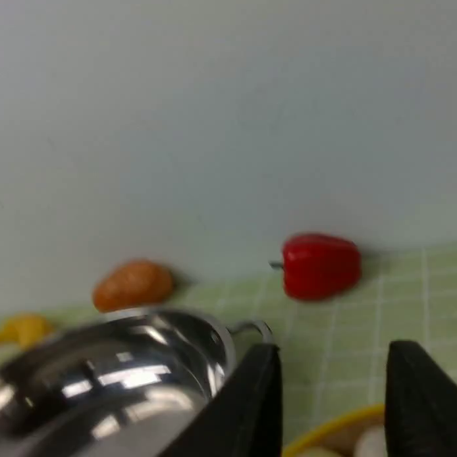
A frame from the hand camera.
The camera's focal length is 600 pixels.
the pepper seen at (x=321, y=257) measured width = 8.8 centimetres
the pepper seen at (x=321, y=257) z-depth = 63.3 centimetres
